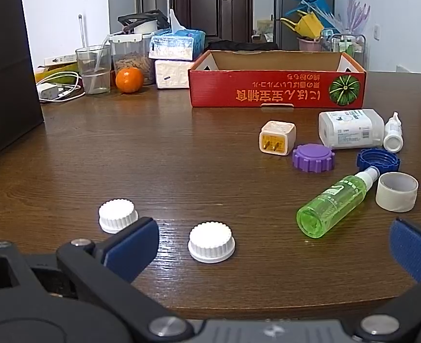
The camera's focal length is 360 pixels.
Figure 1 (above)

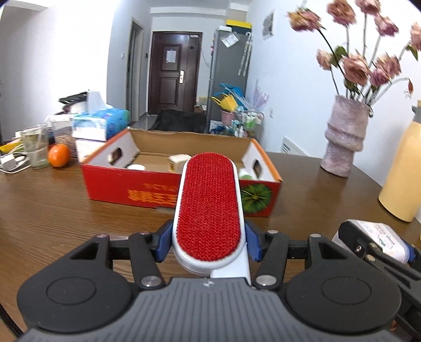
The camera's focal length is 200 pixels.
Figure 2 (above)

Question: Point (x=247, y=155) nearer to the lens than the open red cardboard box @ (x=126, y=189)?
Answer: no

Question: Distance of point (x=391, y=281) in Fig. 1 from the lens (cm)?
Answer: 26.3

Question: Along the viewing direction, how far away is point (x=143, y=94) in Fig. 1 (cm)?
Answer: 78.1

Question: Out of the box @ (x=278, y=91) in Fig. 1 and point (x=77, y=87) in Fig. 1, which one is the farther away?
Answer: point (x=77, y=87) in Fig. 1

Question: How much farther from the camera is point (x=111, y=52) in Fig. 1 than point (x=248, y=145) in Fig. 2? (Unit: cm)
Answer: 33.6

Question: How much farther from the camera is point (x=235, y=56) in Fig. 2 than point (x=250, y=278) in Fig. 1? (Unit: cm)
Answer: 227.5

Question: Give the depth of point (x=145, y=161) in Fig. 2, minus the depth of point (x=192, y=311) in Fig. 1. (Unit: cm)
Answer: 20.3

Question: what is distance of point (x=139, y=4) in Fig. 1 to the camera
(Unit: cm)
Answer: 367.5

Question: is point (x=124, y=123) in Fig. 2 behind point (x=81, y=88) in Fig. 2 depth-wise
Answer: no

